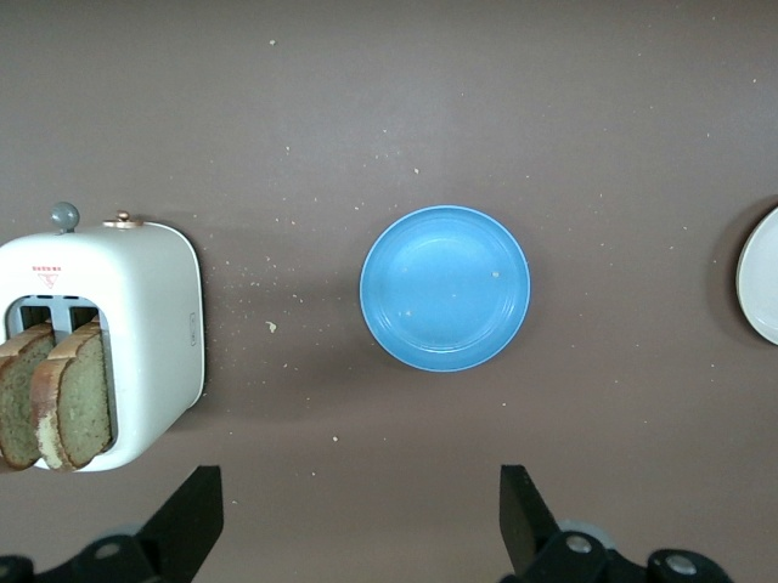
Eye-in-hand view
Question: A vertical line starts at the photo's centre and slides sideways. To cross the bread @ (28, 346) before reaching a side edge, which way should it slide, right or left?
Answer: left

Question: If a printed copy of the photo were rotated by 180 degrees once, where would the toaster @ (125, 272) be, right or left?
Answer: right

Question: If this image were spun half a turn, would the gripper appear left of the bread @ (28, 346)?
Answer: yes

